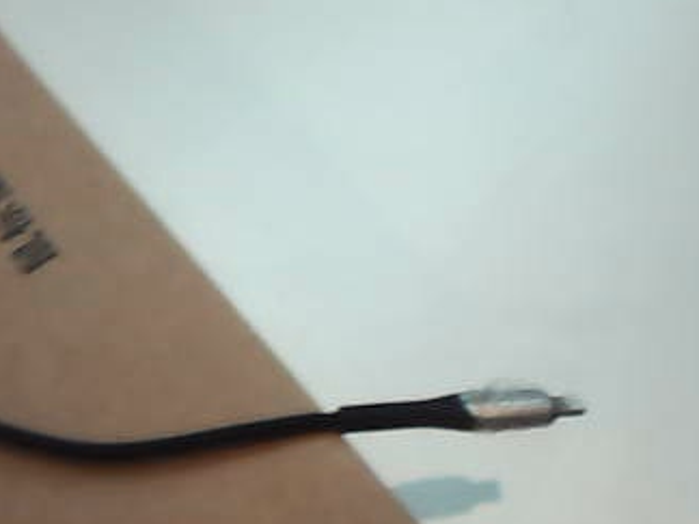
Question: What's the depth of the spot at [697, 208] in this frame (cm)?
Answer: Its depth is about 28.7 cm.

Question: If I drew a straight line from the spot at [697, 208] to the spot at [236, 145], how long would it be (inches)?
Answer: Estimated: 5.6 in.

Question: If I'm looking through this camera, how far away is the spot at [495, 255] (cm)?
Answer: The depth is 28.4 cm.

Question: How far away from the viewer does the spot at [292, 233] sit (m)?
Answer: Roughly 0.291 m.

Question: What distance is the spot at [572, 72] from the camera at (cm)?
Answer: 31.2 cm.

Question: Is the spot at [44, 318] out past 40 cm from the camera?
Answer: No

